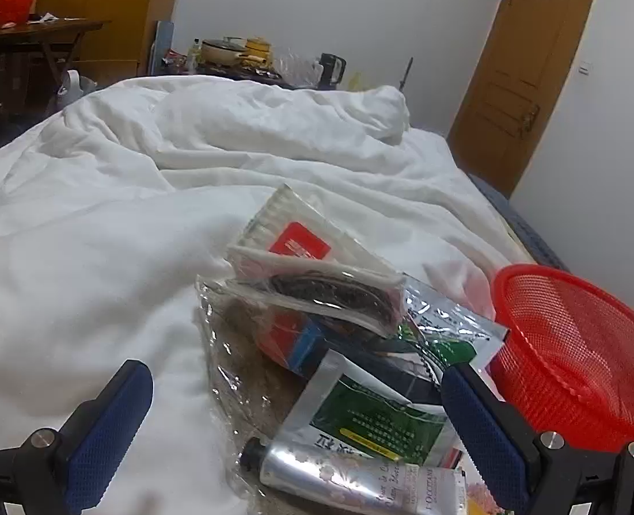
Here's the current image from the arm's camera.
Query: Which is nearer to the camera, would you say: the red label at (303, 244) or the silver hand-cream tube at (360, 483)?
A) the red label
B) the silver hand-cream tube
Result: B
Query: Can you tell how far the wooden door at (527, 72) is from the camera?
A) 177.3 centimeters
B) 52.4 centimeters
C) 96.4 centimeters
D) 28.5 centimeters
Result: A
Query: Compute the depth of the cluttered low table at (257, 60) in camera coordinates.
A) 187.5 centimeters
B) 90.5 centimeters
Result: A
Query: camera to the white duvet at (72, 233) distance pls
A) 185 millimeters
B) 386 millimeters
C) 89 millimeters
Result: A
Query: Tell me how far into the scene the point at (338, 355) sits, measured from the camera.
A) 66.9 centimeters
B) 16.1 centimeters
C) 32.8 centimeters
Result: B
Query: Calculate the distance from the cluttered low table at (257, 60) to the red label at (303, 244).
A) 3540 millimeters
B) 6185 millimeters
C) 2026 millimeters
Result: C
